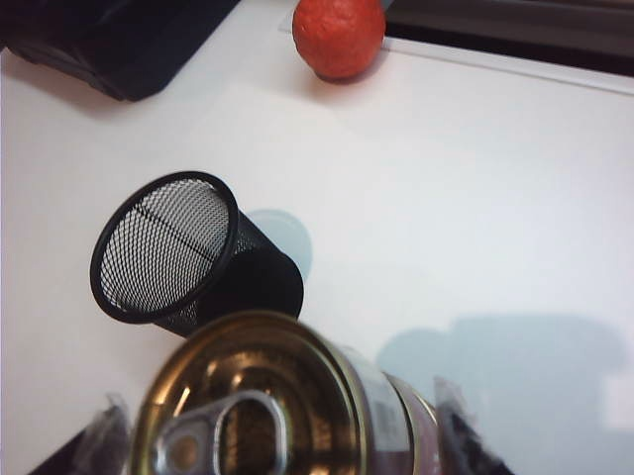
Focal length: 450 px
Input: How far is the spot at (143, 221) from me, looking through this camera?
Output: About 0.271 meters.
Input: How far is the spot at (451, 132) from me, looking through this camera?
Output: About 0.327 meters.
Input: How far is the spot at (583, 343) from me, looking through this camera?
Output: About 0.234 meters.
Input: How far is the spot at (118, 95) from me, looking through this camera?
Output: About 0.497 meters.
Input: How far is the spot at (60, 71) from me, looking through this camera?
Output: About 0.606 meters.
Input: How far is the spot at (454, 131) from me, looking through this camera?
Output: About 0.326 meters.
